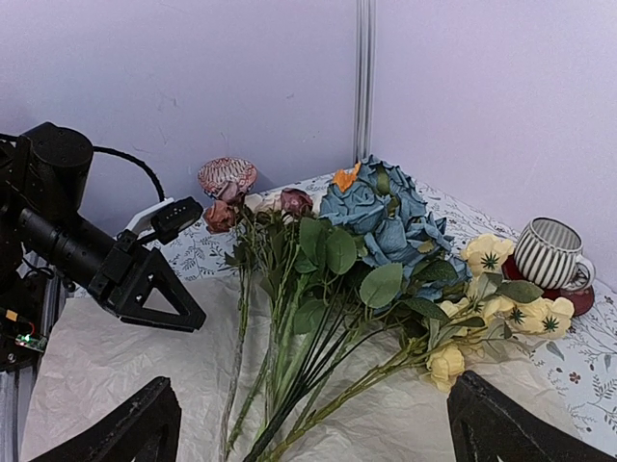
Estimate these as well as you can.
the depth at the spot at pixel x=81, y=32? Around 391mm
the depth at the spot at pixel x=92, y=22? Around 392mm
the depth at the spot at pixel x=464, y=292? Around 328mm
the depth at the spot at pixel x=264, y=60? Around 595mm
